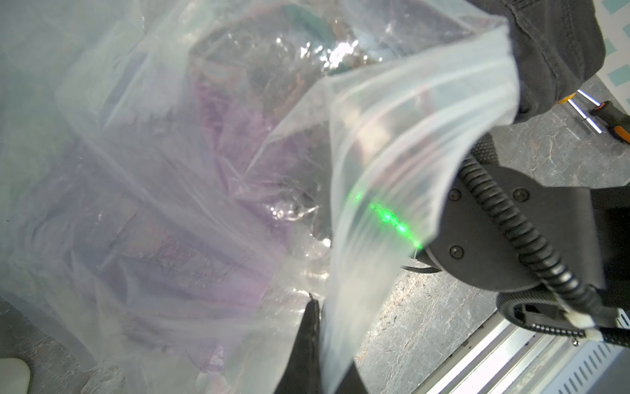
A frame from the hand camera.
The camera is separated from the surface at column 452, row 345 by 28 cm.
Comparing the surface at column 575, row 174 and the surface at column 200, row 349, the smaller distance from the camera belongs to the surface at column 200, row 349.
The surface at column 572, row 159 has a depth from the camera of 37 cm.
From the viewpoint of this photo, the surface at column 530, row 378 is 28 cm away.
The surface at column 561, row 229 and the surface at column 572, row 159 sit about 42 cm from each other.
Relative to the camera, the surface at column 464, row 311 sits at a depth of 29 cm.
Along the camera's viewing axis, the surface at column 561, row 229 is 10 cm out.
